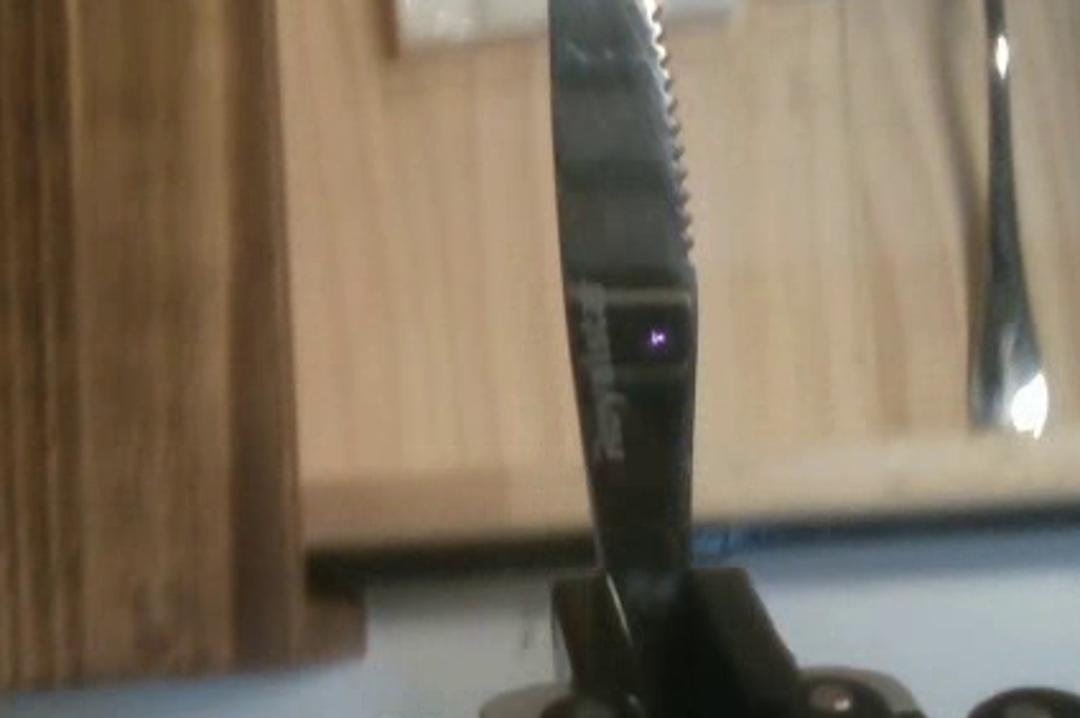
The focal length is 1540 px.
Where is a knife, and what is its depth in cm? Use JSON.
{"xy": [617, 138], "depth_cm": 16.9}
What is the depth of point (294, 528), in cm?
37.0
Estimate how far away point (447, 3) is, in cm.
46.2
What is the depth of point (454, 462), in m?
0.466
